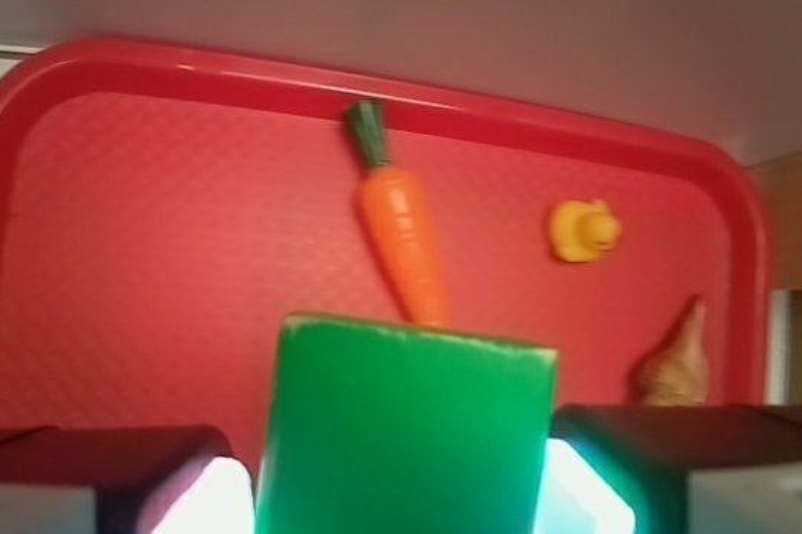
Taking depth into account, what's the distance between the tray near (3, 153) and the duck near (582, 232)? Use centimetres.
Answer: About 27.9cm.
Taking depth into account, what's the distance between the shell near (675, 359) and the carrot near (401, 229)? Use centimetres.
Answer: About 16.7cm.
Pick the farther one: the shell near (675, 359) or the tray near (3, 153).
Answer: The shell, I'd say.
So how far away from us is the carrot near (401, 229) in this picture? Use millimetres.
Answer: Around 230mm.
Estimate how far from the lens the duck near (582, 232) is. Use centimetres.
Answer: It's 25.4cm away.
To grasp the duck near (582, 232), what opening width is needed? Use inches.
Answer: Close to 1.4in.
